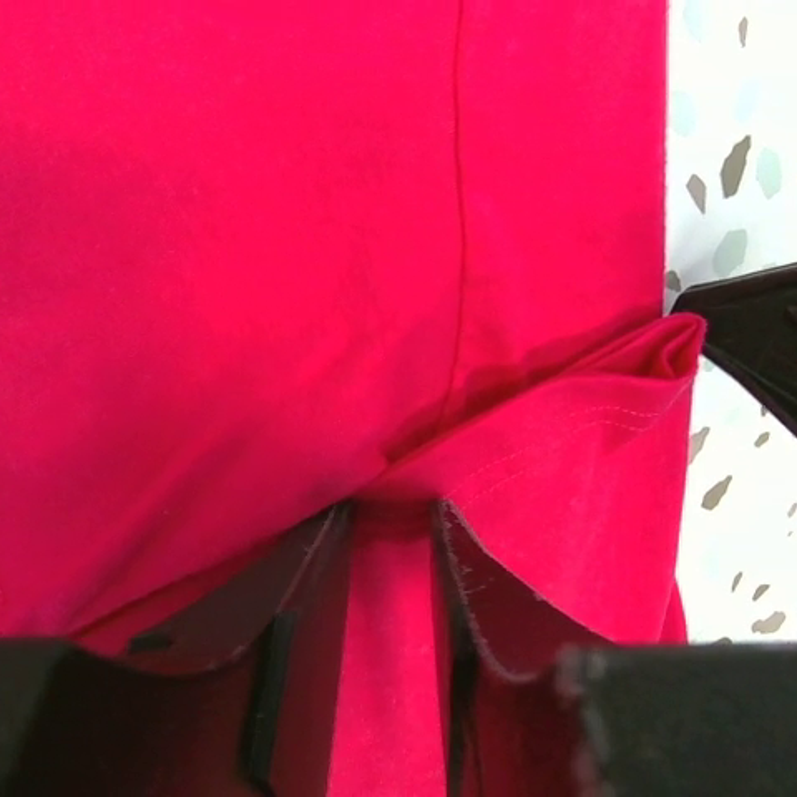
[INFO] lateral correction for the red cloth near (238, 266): left
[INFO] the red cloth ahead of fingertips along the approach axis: 2cm
